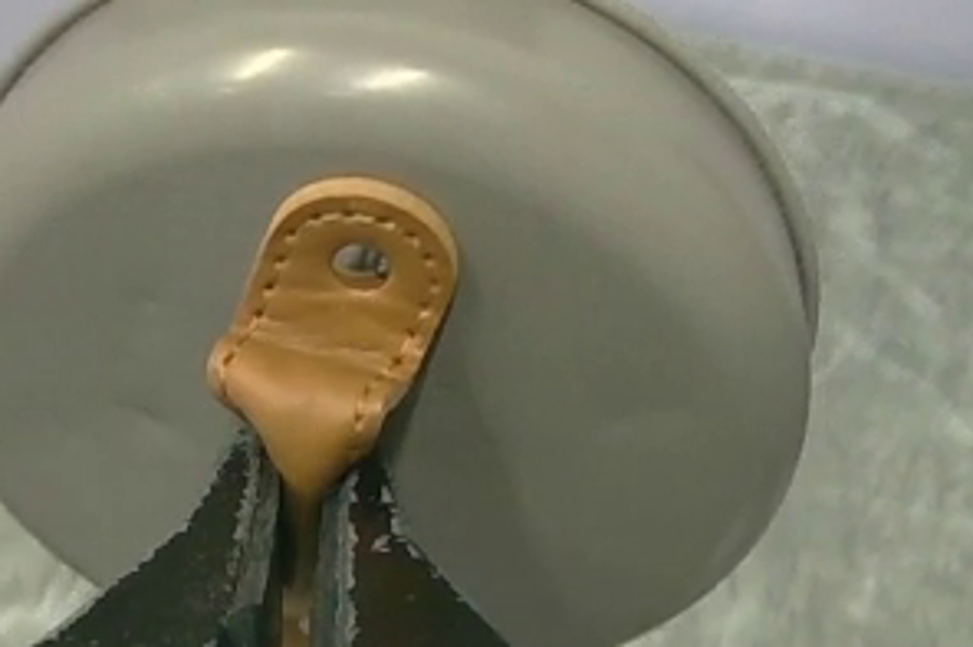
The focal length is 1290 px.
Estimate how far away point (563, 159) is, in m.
0.121
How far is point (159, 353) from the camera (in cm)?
13.9
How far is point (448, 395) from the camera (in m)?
0.137
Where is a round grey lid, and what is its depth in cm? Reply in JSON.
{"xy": [596, 435], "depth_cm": 13.9}
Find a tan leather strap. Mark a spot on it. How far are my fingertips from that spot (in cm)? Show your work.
Where the fingertips would meet: at (319, 463), depth ≈ 14.9 cm
Tan leather strap: at (356, 270), depth ≈ 12.6 cm
Forward = object depth − fingertip depth = 12.6 − 14.9 = -2.3 cm
Right of the fingertips ≈ 0.5 cm
Down from the fingertips ≈ -2.2 cm
Straight-line distance = √(forward² + right² + down²) = √((-2.3)² + 0.5² + (-2.2)²) = 3.2 cm
